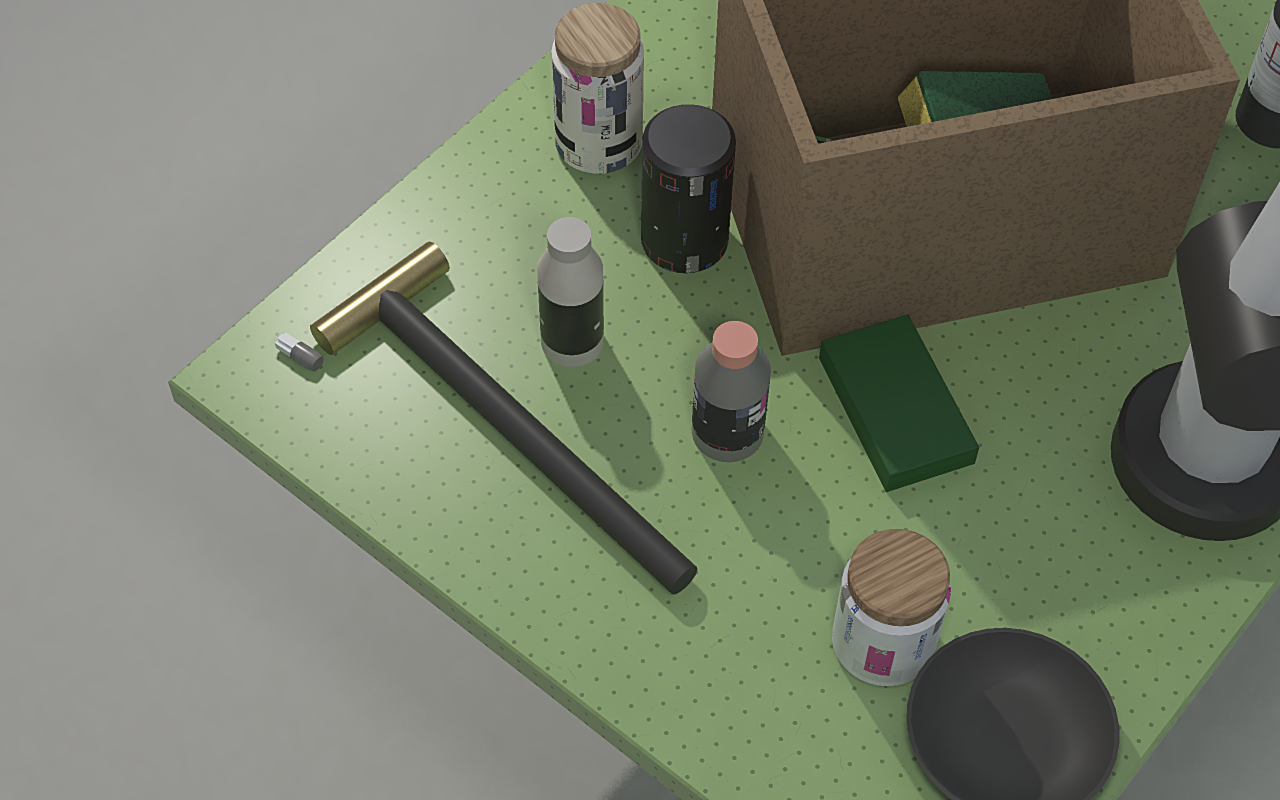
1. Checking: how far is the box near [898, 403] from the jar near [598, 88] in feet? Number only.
1.0
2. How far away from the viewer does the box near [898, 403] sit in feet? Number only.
4.9
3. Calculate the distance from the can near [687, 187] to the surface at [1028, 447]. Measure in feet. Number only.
1.0
